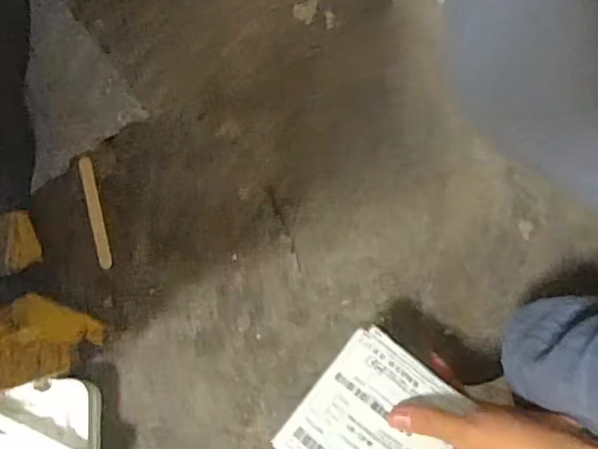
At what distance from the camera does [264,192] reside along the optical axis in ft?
2.01

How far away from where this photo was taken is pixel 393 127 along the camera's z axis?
24.73 inches

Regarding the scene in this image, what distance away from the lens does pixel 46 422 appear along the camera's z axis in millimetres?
521

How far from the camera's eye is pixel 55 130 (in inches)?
22.48

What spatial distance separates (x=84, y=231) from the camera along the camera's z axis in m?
0.58

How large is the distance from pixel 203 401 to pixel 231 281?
11.4 cm

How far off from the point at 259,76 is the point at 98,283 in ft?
0.86

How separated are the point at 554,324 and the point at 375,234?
205mm

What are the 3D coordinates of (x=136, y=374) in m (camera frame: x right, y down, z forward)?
(-0.152, 0.140, 0.571)

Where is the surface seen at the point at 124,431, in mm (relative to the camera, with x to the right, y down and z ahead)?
(-160, 190, 560)

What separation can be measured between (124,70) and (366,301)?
33.1 centimetres

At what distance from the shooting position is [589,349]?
376mm

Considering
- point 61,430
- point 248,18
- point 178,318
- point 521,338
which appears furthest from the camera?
point 248,18

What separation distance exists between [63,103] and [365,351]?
0.37m

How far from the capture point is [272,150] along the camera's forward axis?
0.62 meters

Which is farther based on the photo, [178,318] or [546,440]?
[178,318]

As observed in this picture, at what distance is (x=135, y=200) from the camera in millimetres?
596

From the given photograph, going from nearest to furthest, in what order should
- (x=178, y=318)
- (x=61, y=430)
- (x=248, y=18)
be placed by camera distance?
(x=61, y=430) < (x=178, y=318) < (x=248, y=18)

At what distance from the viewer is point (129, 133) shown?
0.60 meters

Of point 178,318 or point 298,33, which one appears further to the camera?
point 298,33

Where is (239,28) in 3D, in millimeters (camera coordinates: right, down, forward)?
(-62, -205, 635)

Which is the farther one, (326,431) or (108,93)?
(108,93)

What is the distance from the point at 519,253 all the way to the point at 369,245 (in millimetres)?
144
